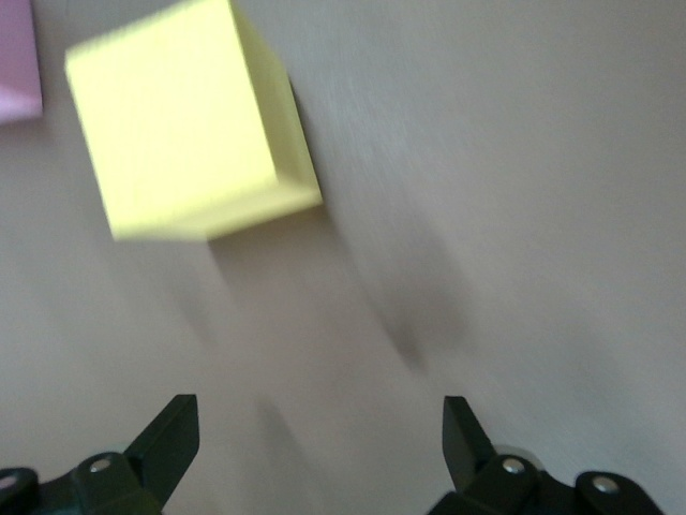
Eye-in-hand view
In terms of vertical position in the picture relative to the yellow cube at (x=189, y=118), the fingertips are further down.
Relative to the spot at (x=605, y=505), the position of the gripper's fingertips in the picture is higher.
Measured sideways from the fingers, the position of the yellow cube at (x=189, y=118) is 4.0 cm to the left.
